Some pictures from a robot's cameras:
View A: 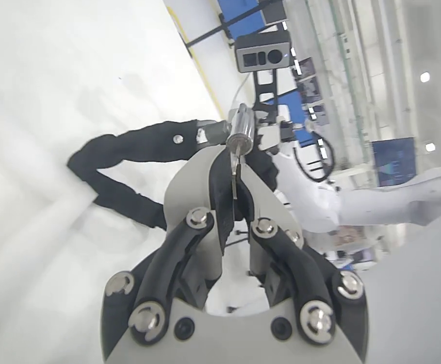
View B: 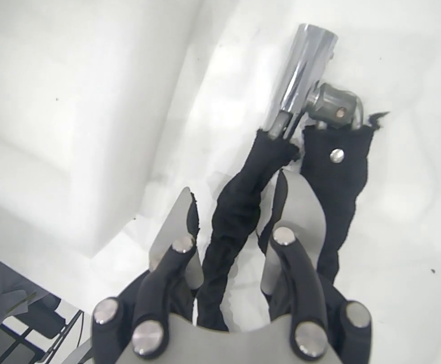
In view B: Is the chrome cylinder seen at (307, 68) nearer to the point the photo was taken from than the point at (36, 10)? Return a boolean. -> true
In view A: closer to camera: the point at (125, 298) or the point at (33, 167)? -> the point at (125, 298)
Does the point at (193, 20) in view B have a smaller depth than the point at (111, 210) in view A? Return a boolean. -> true
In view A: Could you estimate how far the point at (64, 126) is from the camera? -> 258 mm
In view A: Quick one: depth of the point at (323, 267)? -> 80 mm
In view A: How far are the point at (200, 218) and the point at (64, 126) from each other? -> 248 mm
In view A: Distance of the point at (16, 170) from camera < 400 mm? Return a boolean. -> true
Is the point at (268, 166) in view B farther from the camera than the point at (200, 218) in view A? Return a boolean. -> true
